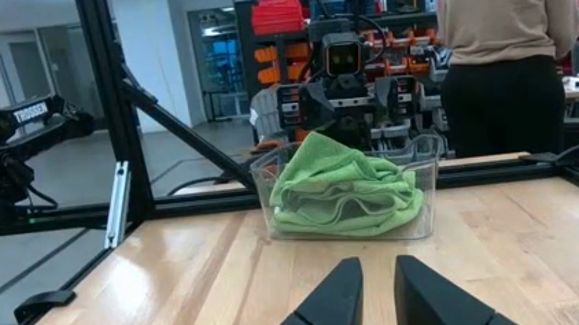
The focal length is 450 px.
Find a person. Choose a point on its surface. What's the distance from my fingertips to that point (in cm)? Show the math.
Where the fingertips would meet: pixel (376, 274), depth ~ 10.9 cm
Person: pixel (504, 32), depth ~ 145.8 cm
Forward = object depth - fingertip depth = 145.8 - 10.9 = 134.9 cm
Right of the fingertips ~ 55.1 cm
Down from the fingertips ~ -56.8 cm
Distance = sqrt(forward**2 + right**2 + down**2) = sqrt(134.9**2 + 55.1**2 + (-56.8)**2) = 156.4 cm
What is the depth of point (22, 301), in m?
0.531
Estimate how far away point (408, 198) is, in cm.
59.9
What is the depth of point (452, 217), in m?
0.639
